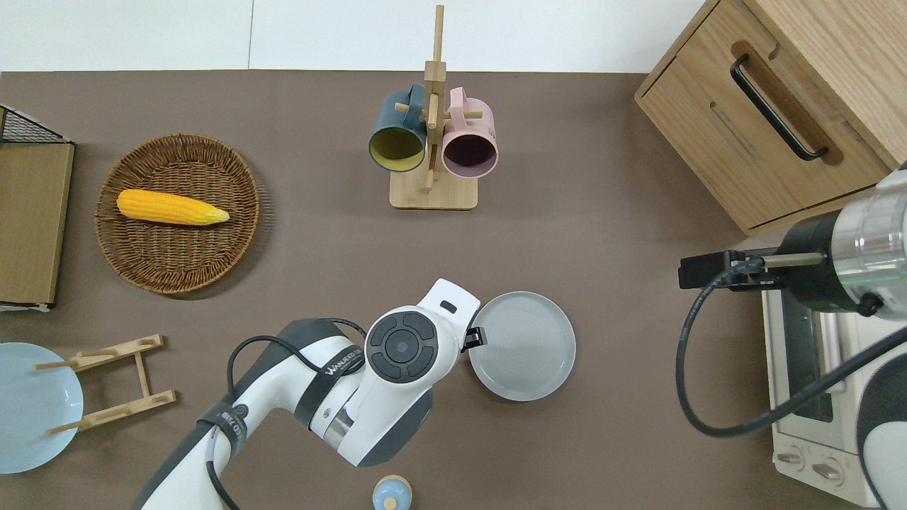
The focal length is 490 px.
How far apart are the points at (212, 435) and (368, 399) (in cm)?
13.7
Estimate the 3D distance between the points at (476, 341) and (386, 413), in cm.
24.7
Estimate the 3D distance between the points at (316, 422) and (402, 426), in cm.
8.7
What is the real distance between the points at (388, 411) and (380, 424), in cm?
1.7
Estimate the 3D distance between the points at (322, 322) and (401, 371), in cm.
12.9
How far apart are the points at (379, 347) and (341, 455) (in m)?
0.128
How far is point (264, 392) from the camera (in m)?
0.476
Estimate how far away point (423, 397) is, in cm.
50.0
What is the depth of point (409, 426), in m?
0.492
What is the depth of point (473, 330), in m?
0.702
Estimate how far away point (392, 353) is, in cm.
45.9
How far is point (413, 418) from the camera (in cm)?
49.4
